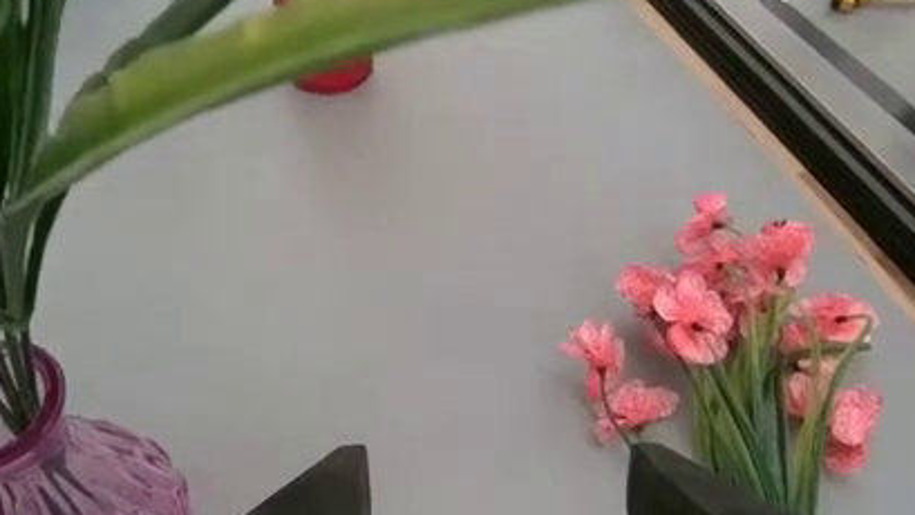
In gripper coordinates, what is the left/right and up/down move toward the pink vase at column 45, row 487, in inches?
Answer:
left: 4.6 in / down: 1.8 in
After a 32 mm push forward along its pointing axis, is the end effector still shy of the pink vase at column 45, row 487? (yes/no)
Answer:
yes
